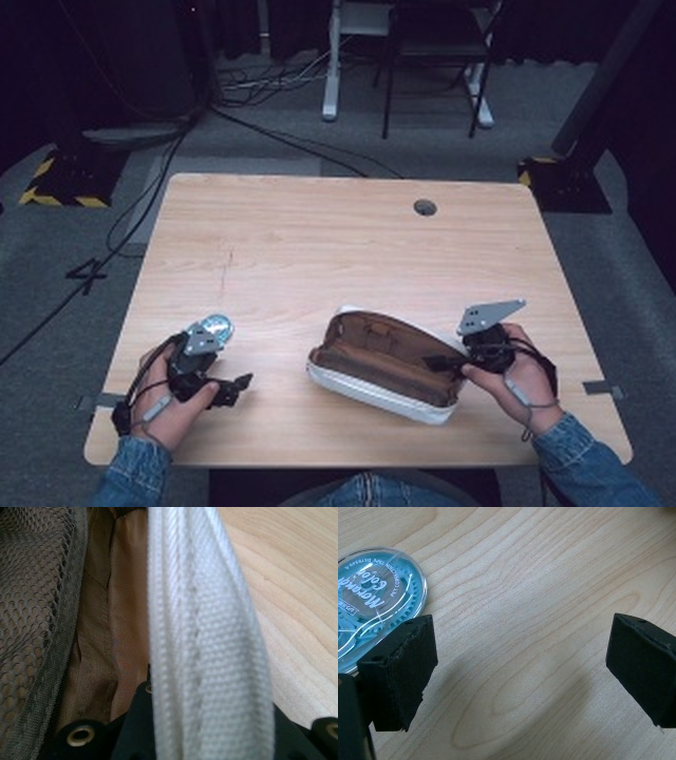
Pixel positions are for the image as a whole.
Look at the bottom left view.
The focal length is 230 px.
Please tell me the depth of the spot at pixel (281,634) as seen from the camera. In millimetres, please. 163
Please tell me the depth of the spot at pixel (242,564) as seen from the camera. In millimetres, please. 194
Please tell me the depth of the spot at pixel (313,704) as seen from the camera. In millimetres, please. 141
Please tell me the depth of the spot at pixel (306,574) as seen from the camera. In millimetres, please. 183
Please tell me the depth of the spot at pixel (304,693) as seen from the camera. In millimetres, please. 144
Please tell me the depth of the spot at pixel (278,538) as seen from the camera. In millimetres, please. 202
